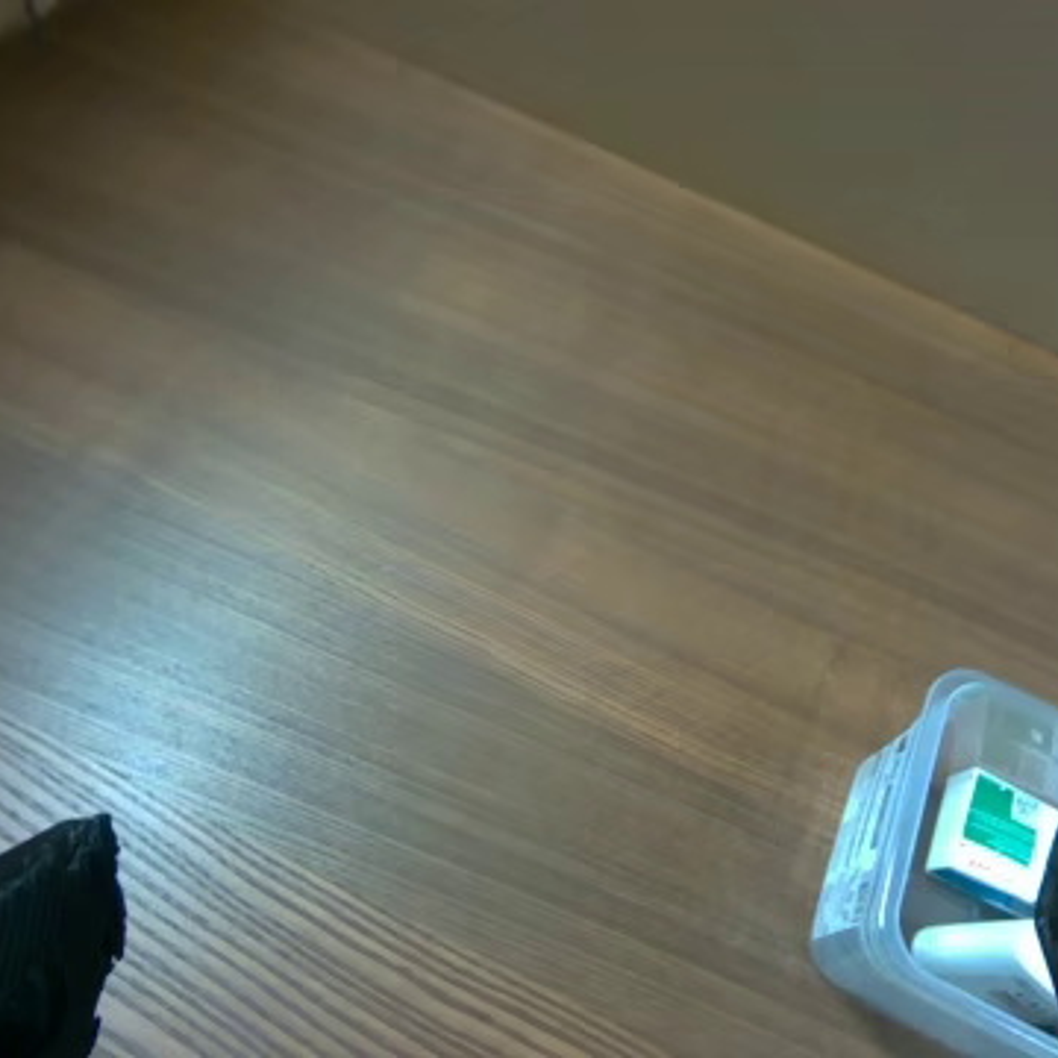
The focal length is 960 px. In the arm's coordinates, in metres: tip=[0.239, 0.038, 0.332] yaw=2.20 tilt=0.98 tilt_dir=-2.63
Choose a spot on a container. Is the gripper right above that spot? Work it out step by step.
Container: pixel (991, 730)
Where the gripper would land: (431, 1021)
Offset right in the picture ≈ 0.233 m
Offset up in the picture ≈ 0.114 m
Picture right, in the arm's axes = (cos(yaw), sin(yaw)) = (cos(2.20), sin(2.20)) = (-0.589, 0.808)
Picture up, in the arm's axes = (-sin(yaw), cos(yaw)) = (-0.808, -0.589)
Move = offset right × picture right + offset up × picture up = 0.233 × (-0.589, 0.808) + 0.114 × (-0.808, -0.589) = (-0.229, 0.121) m
New position = tip + move = (0.239, 0.038) + (-0.229, 0.121) = (0.010, 0.159) m
Distance to move = √((-0.229)² + 0.121²) = 0.259 m
Lined up (within 0.02 m)? 0.259 ≥ 0.02, so no
